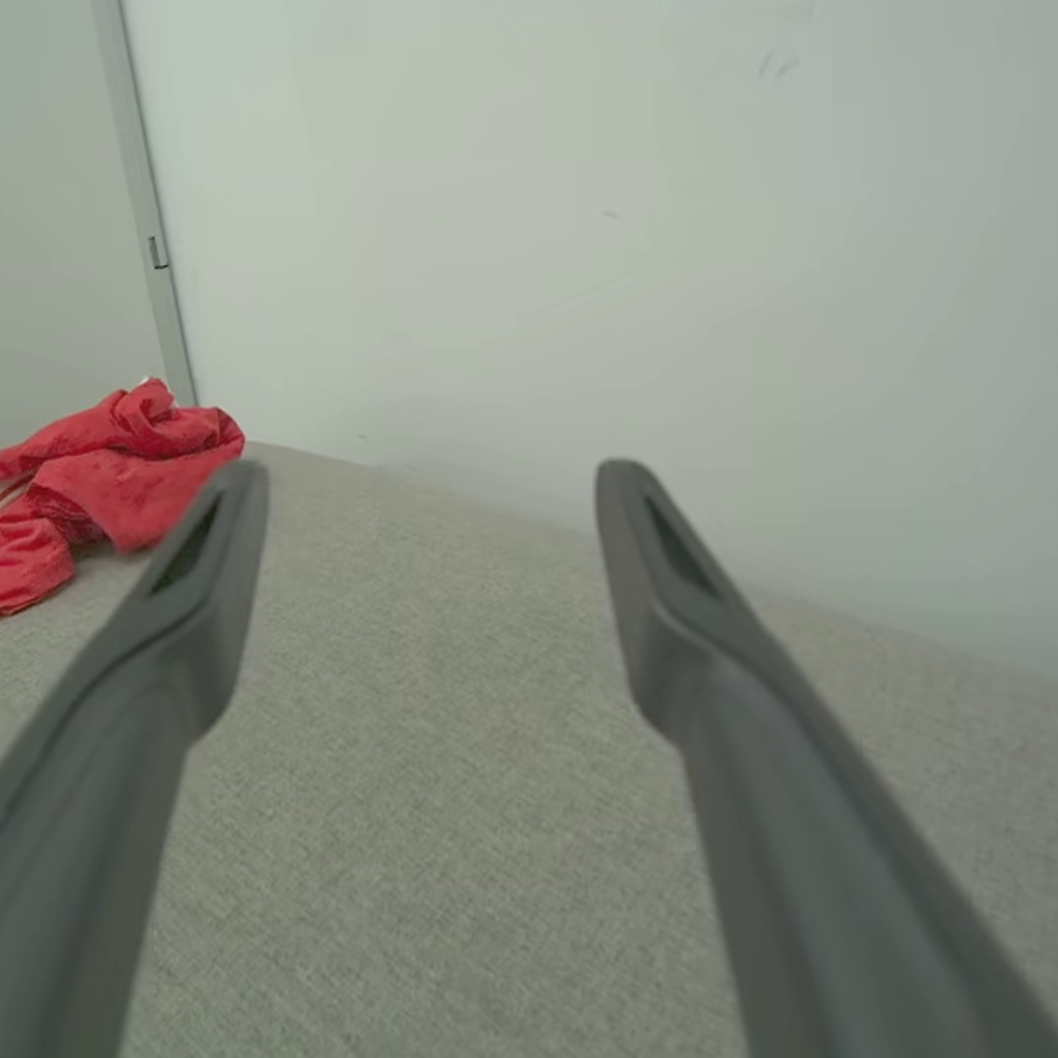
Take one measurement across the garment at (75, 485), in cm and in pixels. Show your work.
True span ≈ 7.0 cm
Endpoints: (47, 427), (101, 537)
Apparent span = √((101 - 47)² + (537 - 427)²) = 123 px
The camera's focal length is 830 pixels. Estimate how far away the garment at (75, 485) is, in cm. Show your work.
Depth = focal length × true span / apparent span = 830 × 7.0 / 123 = 47.2 cm
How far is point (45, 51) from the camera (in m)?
0.776
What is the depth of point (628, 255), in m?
0.582
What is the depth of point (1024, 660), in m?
0.498
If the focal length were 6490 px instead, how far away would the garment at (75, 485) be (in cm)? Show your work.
Depth = focal length × true span / apparent span = 6490 × 7.0 / 123 = 369.3 cm
